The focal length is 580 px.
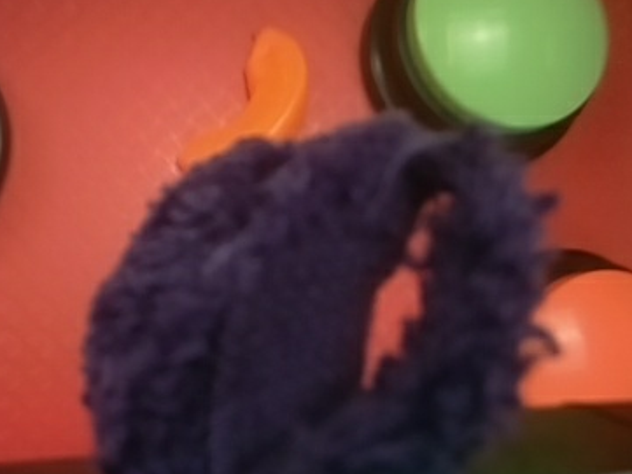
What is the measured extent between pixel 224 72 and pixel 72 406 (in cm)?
13.1

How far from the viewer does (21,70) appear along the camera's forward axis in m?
0.199

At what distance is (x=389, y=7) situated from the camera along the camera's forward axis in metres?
0.203

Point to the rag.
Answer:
(305, 336)

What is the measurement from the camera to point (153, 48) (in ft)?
0.684

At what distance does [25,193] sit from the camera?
0.637ft

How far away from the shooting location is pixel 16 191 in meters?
0.194

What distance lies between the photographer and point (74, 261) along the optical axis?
0.639ft

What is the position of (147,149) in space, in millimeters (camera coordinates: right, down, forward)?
(-59, -31, 204)

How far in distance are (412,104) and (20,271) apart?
0.481 ft

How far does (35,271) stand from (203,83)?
9.0 centimetres

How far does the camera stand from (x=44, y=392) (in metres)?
0.189

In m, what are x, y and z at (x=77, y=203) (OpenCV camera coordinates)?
(-0.083, -0.012, 0.197)

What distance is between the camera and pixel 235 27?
21.5cm

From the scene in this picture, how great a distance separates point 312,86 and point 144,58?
6.2 cm
